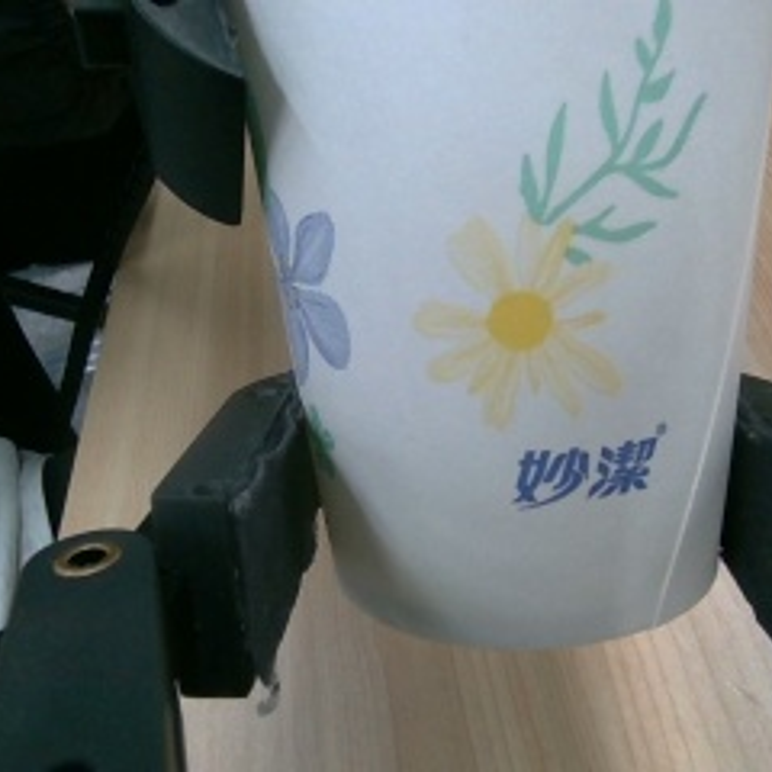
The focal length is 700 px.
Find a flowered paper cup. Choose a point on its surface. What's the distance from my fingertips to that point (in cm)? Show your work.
Where the fingertips would meet: pixel (507, 426), depth: about 11.2 cm
Flowered paper cup: pixel (513, 146), depth: about 6.3 cm
Forward = object depth - fingertip depth = 6.3 - 11.2 = -4.9 cm
Right of the fingertips: about -0.3 cm
Down from the fingertips: about -2.8 cm
Total distance = sqrt(forward^2 + right^2 + down^2) = sqrt((-4.9)^2 + (-0.3)^2 + (-2.8)^2) = 5.7 cm
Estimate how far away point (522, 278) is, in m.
0.068
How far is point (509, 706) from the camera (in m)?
0.185
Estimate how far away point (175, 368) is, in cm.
30.2
